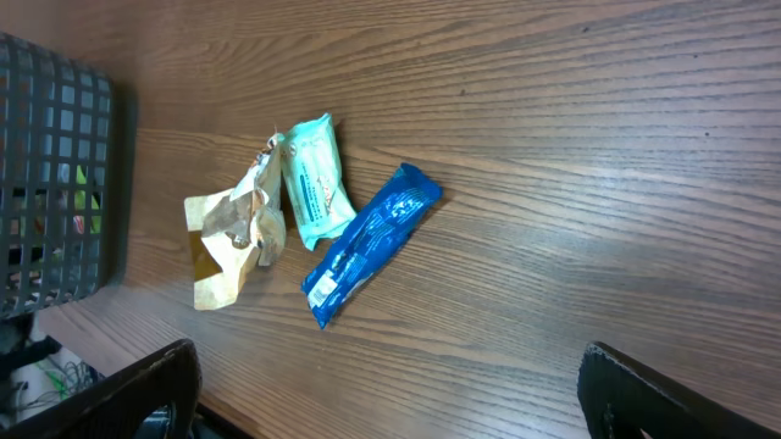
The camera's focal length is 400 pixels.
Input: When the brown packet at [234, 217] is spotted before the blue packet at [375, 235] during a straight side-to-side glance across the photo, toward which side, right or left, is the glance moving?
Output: right
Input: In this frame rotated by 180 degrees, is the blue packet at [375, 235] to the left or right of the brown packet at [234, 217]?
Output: left
